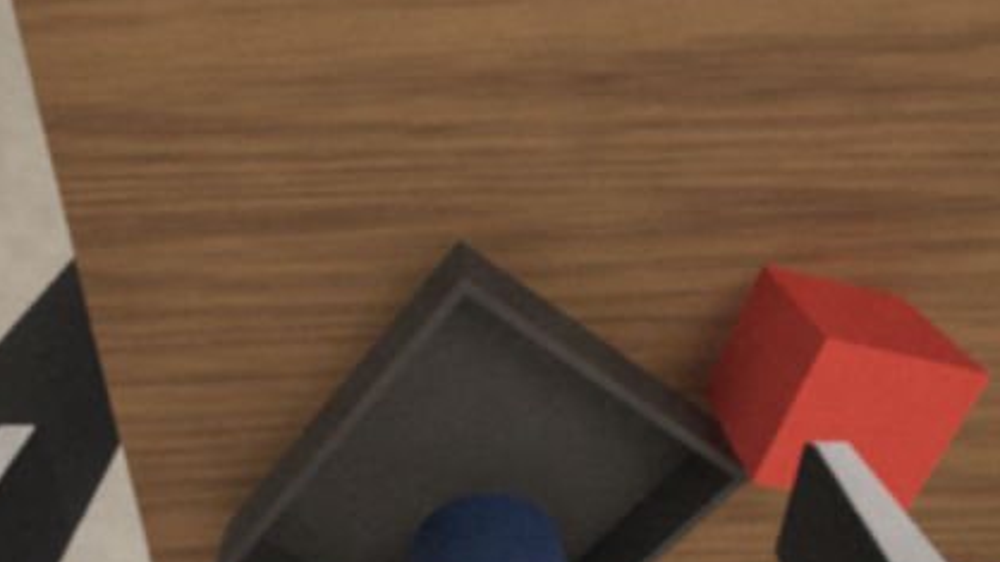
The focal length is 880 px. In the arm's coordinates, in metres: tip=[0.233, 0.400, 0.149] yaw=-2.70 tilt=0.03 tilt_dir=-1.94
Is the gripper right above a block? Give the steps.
Block: at (840, 381)
Spot straight below the gripper: (419, 161)
Error right in the picture ≈ 0.125 m
Error up in the picture ≈ -0.048 m
Picture right, in the arm's axes = (cos(yaw), sin(yaw)) = (cos(-2.70), sin(-2.70)) = (-0.904, -0.427)
Picture up, in the arm's axes = (-sin(yaw), cos(yaw)) = (0.427, -0.904)
Move = error right × picture right + error up × picture up = 0.125 × (-0.904, -0.427) + (-0.048) × (0.427, -0.904) = (-0.133, -0.010) m
Goal = tip + move = (0.233, 0.400) + (-0.133, -0.010) = (0.100, 0.390) m
Distance to move = √((-0.133)² + (-0.010)²) = 0.133 m
Lined up (within 0.02 m)? 0.133 ≥ 0.02, so no
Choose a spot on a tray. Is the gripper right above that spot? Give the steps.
Tray: at (465, 446)
Spot straight below the gripper: (419, 161)
Error right in the picture ≈ 0.019 m
Error up in the picture ≈ -0.107 m
Picture right, in the arm's axes = (cos(yaw), sin(yaw)) = (cos(-2.70), sin(-2.70)) = (-0.904, -0.427)
Picture up, in the arm's axes = (-sin(yaw), cos(yaw)) = (0.427, -0.904)
Move = error right × picture right + error up × picture up = 0.019 × (-0.904, -0.427) + (-0.107) × (0.427, -0.904) = (-0.063, 0.089) m
Goal = tip + move = (0.233, 0.400) + (-0.063, 0.089) = (0.170, 0.489) m
Distance to move = √((-0.063)² + 0.089²) = 0.109 m
Lined up (within 0.02 m)? 0.109 ≥ 0.02, so no
